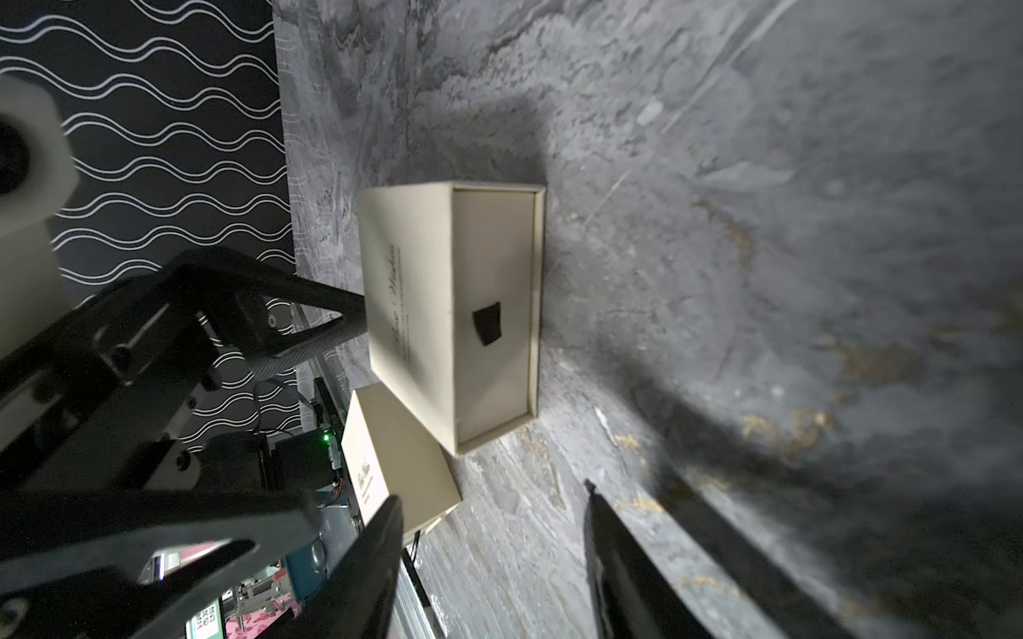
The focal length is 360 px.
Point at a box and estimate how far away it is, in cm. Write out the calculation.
Pixel: (449, 238)
Edges: (441, 445), (451, 182)
Size in the image = √((451 - 441)² + (445 - 182)²) = 263 px
Real size ≈ 7.7 cm
Depth = focal length × real size / size in the image = 360 × 7.7 / 263 = 10.5 cm
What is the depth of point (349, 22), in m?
0.223
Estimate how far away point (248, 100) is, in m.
0.474
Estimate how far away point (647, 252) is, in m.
0.089
